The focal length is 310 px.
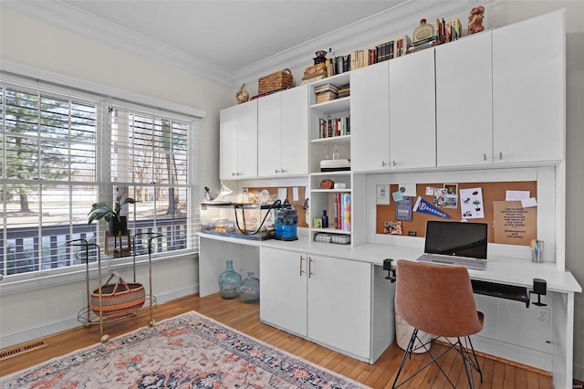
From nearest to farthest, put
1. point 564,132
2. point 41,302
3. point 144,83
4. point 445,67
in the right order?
point 564,132
point 445,67
point 41,302
point 144,83

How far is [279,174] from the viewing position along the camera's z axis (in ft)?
10.5

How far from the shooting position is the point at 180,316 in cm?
308

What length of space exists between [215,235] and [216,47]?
2.04 meters

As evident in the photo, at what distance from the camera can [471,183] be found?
7.87 ft

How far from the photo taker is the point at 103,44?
2953mm

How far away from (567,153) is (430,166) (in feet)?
2.77

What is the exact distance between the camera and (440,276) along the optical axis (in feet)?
5.40

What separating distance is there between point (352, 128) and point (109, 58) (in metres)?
2.42

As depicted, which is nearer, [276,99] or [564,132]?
[564,132]

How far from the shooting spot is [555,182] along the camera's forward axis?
2.07 m

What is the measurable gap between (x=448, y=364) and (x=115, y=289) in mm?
2708

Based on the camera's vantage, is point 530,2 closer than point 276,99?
Yes

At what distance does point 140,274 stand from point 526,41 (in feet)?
12.4

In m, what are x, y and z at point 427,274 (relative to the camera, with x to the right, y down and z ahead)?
(0.73, 0.43, 1.68)

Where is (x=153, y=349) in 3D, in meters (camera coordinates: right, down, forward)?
(-1.08, 1.21, 2.43)

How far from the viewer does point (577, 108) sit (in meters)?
2.03

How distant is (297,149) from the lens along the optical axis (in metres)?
3.04

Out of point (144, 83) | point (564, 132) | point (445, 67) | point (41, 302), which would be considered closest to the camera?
point (564, 132)

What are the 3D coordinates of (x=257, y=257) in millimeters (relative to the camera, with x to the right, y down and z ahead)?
(-426, 778, 3879)

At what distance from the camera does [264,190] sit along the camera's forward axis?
148 inches

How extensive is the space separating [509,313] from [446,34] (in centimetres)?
209

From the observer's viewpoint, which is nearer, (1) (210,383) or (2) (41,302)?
(1) (210,383)
